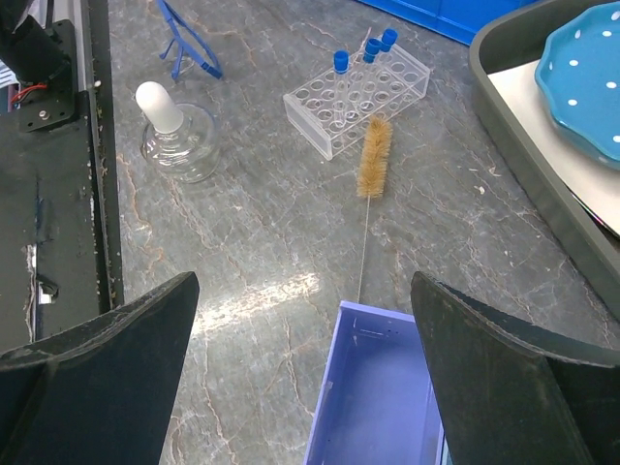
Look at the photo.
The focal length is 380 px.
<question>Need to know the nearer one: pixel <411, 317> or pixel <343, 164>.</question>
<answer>Pixel <411, 317>.</answer>
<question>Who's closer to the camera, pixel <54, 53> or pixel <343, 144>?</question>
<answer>Pixel <343, 144>.</answer>
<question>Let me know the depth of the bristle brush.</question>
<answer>0.360 metres.</answer>
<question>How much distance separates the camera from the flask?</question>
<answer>0.351 metres.</answer>
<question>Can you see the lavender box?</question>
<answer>Yep.</answer>
